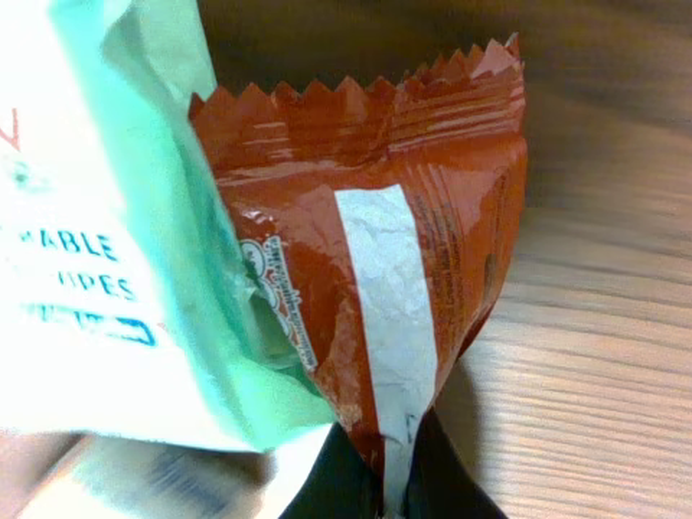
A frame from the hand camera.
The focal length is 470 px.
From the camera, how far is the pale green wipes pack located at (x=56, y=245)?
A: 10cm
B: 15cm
A
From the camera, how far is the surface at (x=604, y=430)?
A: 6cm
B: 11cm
B
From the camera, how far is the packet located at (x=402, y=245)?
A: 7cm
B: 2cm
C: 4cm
A
